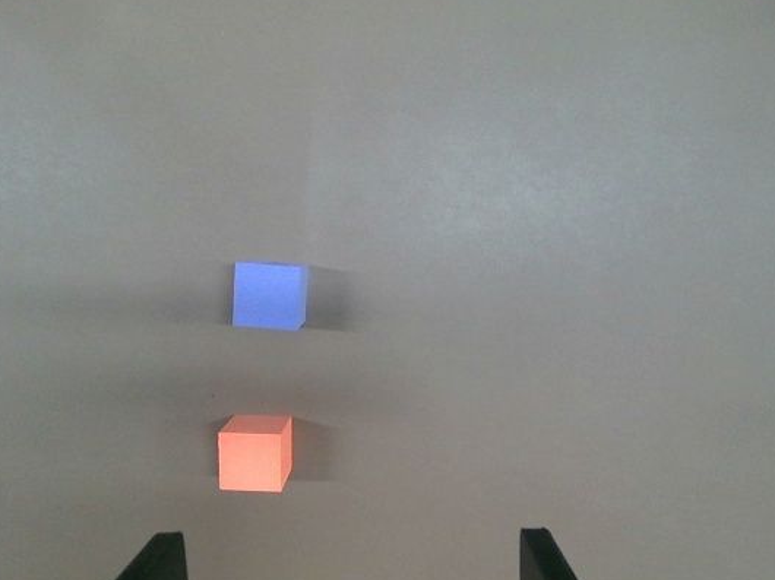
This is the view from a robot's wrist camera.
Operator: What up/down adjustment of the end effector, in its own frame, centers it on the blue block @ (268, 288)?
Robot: 59 mm up.
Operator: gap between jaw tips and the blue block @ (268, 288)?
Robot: About 390 mm.
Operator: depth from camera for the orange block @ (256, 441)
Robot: About 556 mm.
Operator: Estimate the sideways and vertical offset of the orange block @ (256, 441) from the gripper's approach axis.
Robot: 118 mm to the left, then 91 mm down.
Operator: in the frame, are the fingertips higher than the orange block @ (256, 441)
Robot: No.
